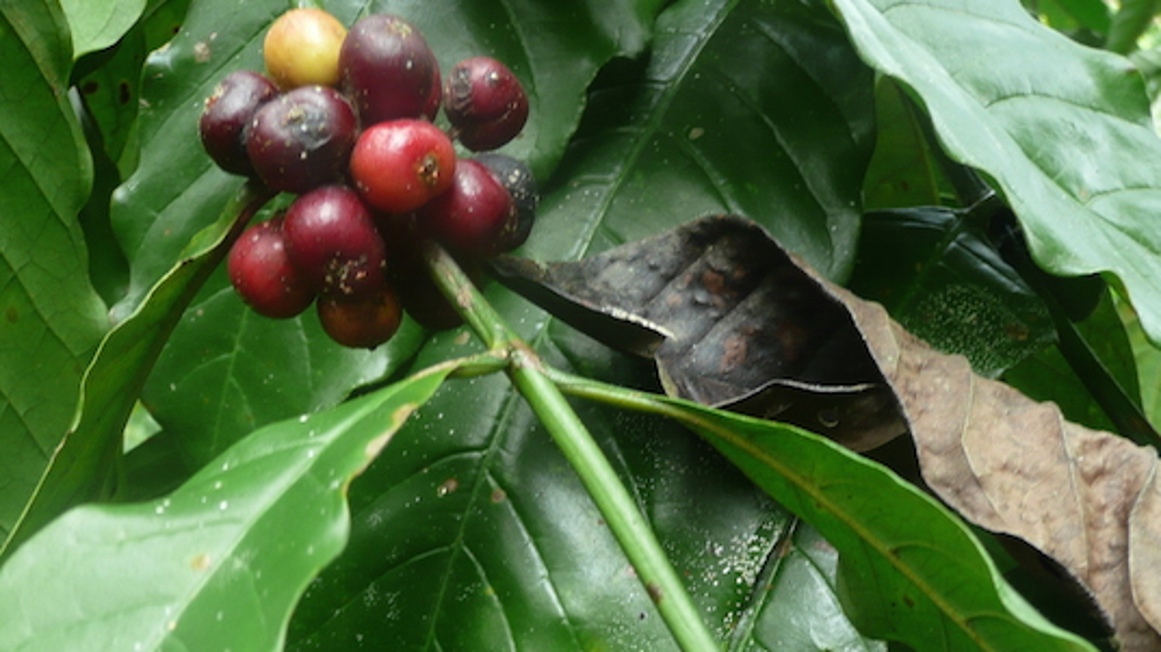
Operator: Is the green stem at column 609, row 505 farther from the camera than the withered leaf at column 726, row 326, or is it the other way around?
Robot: the withered leaf
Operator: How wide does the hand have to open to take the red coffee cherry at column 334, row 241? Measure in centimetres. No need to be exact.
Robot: roughly 1 centimetre
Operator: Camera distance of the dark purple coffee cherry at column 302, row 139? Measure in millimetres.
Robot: roughly 221 millimetres
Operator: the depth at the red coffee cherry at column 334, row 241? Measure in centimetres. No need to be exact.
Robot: roughly 22 centimetres
